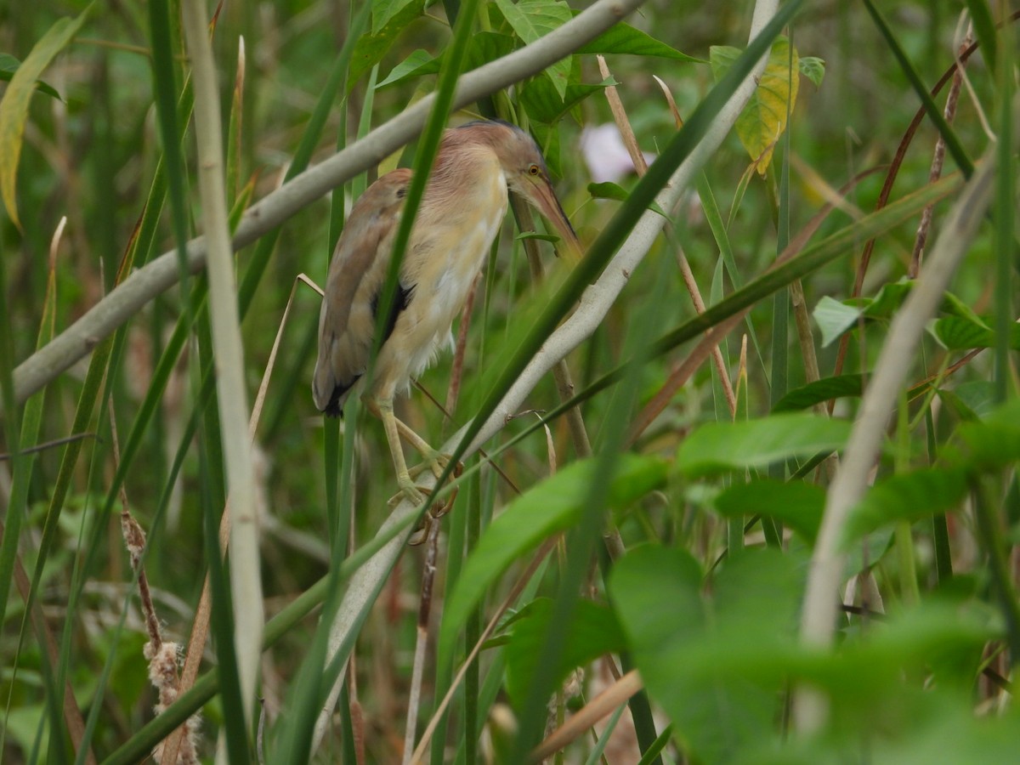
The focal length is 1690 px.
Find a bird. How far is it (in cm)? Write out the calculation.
Pixel: (422, 274)
Edge pixels: (340, 414), (501, 123)
Apparent size = √((501 − 340)² + (414 − 123)²) = 333 px
Actual size ≈ 20.5 cm
Distance = focal length × actual size ÷ apparent size = 1690 × 20.5 ÷ 333 = 104.0 cm
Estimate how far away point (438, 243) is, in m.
1.030
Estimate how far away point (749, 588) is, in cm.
53.4
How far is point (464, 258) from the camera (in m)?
1.034
